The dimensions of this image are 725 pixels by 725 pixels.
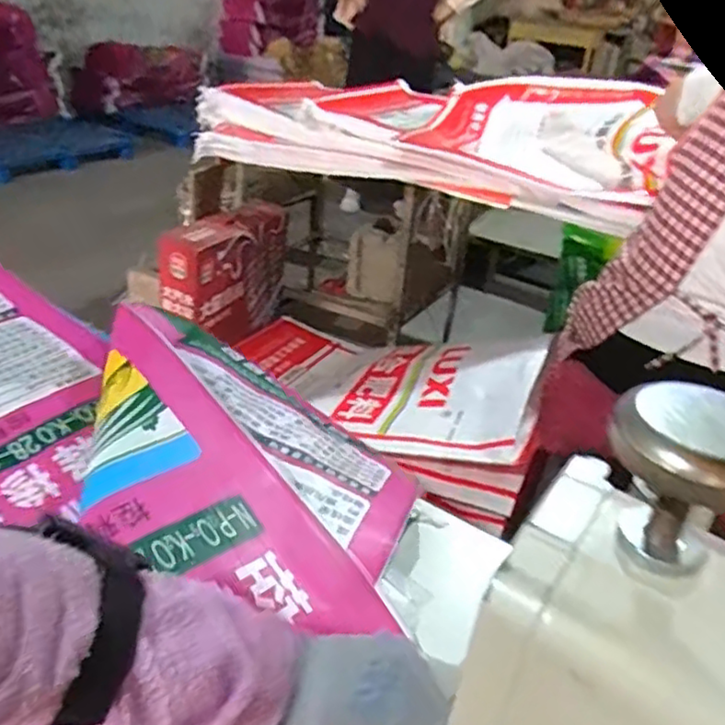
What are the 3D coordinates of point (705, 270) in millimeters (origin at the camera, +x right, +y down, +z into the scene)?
(529, -141, 1025)

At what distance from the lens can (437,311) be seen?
2.026 m

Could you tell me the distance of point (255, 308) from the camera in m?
1.781

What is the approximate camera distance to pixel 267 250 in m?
1.723

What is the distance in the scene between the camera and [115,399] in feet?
1.961

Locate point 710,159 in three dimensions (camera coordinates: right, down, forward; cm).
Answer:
(52.6, -30.7, 100.5)

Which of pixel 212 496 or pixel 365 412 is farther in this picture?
pixel 365 412

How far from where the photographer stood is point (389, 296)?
5.778ft

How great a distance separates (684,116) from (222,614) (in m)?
1.116

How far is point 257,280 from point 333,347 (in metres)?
0.274

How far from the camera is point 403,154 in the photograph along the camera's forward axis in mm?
1502

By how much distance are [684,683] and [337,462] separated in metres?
0.473

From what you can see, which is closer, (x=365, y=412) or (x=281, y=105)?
(x=365, y=412)

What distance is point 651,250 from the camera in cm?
107.8

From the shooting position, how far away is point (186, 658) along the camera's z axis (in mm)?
319

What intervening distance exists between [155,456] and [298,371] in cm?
116.3

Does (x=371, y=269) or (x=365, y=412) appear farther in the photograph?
(x=371, y=269)

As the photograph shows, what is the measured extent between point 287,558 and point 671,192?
88.0cm

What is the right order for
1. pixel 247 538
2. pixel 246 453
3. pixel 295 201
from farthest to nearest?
pixel 295 201 > pixel 246 453 > pixel 247 538

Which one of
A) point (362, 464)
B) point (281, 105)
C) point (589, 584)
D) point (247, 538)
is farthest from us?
point (281, 105)

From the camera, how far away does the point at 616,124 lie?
1.453 meters

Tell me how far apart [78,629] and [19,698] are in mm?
32

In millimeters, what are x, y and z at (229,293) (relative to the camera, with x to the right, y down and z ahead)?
(-332, -171, 1660)
